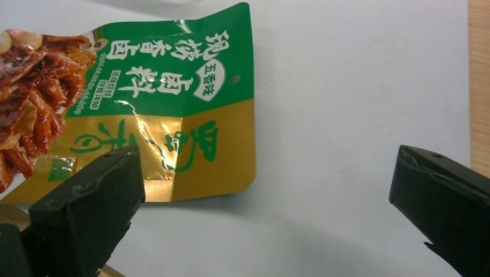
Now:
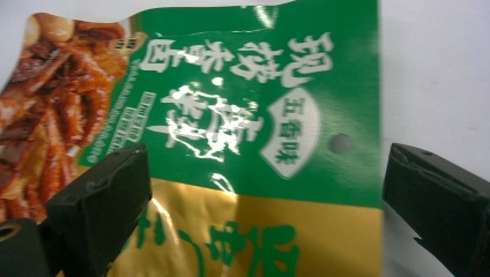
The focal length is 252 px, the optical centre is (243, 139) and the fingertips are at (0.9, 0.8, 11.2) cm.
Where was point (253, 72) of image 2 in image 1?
[185, 55]
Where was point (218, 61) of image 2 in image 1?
[162, 50]
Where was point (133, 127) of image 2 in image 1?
[107, 90]
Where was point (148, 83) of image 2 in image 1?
[114, 66]
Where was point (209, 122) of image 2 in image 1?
[160, 82]
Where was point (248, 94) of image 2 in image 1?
[183, 66]
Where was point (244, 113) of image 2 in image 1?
[181, 76]
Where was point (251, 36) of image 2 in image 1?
[182, 36]
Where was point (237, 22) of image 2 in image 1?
[172, 29]
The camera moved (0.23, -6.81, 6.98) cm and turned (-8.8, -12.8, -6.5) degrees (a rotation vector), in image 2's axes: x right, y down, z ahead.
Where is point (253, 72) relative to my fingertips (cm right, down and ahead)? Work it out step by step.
In image 1: (185, 55)
Lens distortion: small
Without the rotation = (185, 55) rotated by (8.8, 12.8, 6.5) degrees = (253, 9)
Shift in y = 9 − 72 = -63 px
Pixels from centre = 9 − 139 = -130 px
Depth = (focal length × move down − pixels from centre × move ahead) ÷ shift = (252 × (-6.81) − (-130) × 6.98) ÷ (-63) = (-1716.12 − (-907.4)) ÷ (-63) = -808.72 ÷ (-63) = 12.8 cm
Right of the camera = (x − centre x) × depth ÷ focal length = (253 − 243) × 12.8 ÷ 252 = 0.5 cm
Down from the camera = (y − centre y) × depth ÷ focal length = (72 − 139) × 12.8 ÷ 252 = -3.4 cm
Offset = (right, down, depth) − fingertips = (0.5, -3.4, 12.8) − (0.9, 0.8, 11.2) = (-0.4, -4.2, 1.6) cm
Between the fingers? no
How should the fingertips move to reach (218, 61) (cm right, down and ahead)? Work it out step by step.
In image 1: (162, 50)
Lens distortion: small
Without the rotation = (162, 50) rotated by (8.8, 12.8, 6.5) degrees = (230, 3)
Shift in y = 3 − 61 = -58 px
Pixels from centre = 3 − 139 = -136 px
Depth = (focal length × move down − pixels from centre × move ahead) ÷ shift = (252 × (-6.81) − (-136) × 6.98) ÷ (-58) = (-1716.12 − (-949.28)) ÷ (-58) = -766.84 ÷ (-58) = 13.2 cm
Right of the camera = (x − centre x) × depth ÷ focal length = (218 − 243) × 13.2 ÷ 252 = -1.3 cm
Down from the camera = (y − centre y) × depth ÷ focal length = (61 − 139) × 13.2 ÷ 252 = -4.1 cm
Offset = (right, down, depth) − fingertips = (-1.3, -4.1, 13.2) − (0.9, 0.8, 11.2) = (-2.2, -4.9, 2.0) cm
Between the fingers? no
